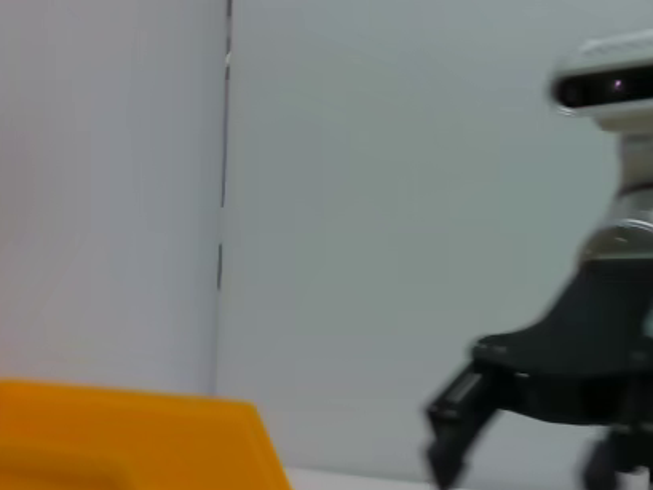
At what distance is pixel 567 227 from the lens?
2.687 ft

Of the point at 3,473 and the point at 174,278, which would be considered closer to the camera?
the point at 3,473

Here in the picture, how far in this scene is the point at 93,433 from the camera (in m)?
0.619

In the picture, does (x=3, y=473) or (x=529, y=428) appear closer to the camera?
(x=3, y=473)

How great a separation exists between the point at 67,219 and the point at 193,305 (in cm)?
20.4

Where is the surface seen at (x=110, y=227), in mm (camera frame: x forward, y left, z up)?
(760, 165, 14)

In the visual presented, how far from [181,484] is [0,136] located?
0.821ft

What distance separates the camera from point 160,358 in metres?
0.844

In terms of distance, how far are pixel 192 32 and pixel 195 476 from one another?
41.7 cm

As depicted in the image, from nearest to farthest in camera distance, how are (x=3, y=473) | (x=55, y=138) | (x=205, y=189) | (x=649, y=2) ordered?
(x=3, y=473) < (x=55, y=138) < (x=649, y=2) < (x=205, y=189)

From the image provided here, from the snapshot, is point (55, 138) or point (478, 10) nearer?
point (55, 138)

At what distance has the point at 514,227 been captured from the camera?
83.4cm

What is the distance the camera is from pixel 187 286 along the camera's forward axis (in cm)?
87.8

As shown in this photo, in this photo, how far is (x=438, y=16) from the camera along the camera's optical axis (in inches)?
33.30

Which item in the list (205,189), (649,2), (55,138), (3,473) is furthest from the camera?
(205,189)

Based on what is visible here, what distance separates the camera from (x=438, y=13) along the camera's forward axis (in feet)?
2.775

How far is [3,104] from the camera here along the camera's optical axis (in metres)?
0.641

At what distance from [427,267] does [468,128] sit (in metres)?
0.128

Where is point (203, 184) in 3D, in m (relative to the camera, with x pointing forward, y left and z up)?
(0.889, 0.111, 0.055)

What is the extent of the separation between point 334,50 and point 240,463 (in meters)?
0.430

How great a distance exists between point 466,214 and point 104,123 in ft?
1.031

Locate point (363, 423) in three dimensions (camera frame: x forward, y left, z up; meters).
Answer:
(0.889, -0.034, -0.162)

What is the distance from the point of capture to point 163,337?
0.847 meters
